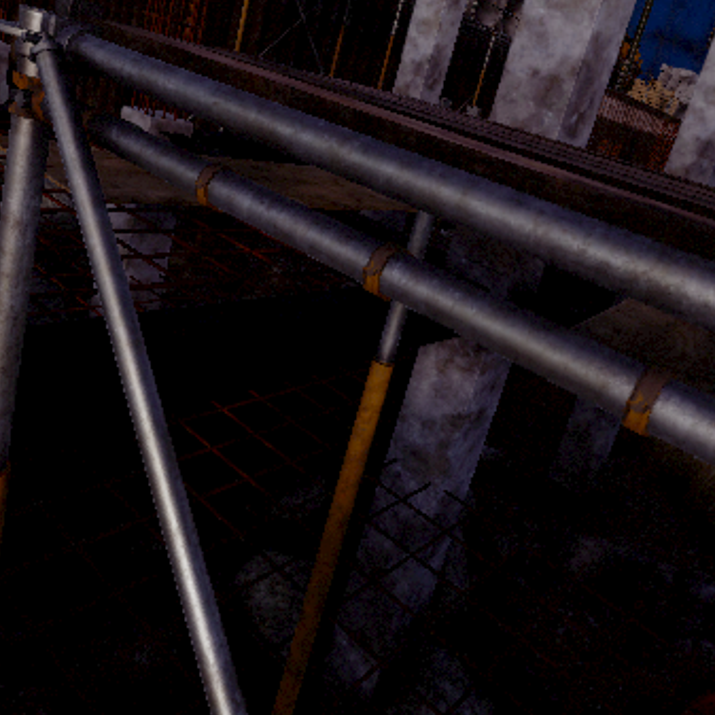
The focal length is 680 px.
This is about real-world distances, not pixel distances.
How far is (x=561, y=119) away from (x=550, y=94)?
0.70 feet

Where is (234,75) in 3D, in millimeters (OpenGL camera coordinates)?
(-200, 468, -1083)

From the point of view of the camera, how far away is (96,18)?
136 centimetres

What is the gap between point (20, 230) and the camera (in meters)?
1.45

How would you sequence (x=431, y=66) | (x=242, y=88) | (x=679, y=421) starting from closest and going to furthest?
(x=679, y=421) → (x=242, y=88) → (x=431, y=66)

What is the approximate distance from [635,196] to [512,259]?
14.7ft

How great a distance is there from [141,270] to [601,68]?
20.3 ft

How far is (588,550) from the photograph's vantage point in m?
9.32

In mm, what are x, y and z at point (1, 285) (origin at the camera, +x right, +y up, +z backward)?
(-745, 165, -1494)

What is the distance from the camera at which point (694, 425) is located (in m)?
0.62

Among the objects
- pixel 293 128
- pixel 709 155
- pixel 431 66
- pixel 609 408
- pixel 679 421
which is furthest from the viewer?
pixel 431 66

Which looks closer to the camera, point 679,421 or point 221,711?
point 679,421

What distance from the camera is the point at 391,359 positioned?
2.80 meters

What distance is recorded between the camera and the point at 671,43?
58.5 metres

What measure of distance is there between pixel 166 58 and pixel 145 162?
0.23 m

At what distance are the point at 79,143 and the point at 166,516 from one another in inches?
25.3

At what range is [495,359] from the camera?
5.71 meters

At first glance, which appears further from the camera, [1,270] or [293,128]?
[1,270]

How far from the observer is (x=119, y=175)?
5.49 metres

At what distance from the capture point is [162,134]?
8104 mm

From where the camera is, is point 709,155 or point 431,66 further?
point 431,66

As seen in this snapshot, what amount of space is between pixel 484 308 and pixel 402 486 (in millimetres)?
5670

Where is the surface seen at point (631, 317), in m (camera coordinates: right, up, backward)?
(2.33, 0.36, -5.56)
